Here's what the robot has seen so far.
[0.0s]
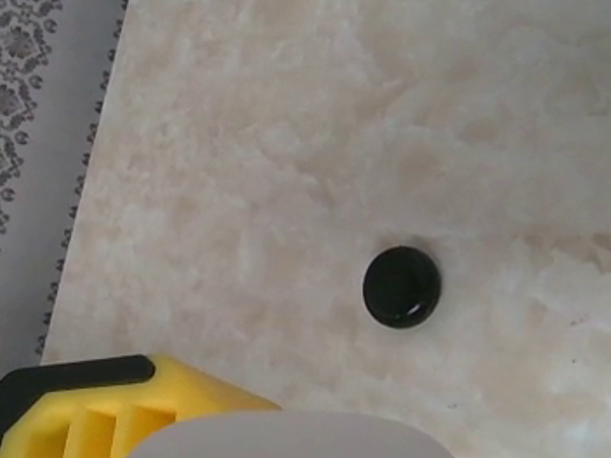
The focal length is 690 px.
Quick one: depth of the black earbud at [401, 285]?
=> ~40.0 centimetres
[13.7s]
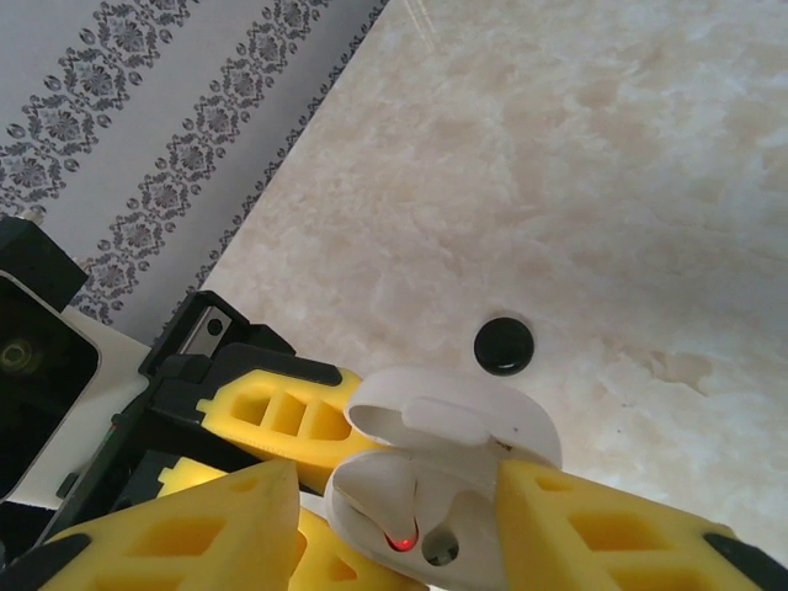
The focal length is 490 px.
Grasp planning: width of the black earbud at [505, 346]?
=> ~4.8 centimetres
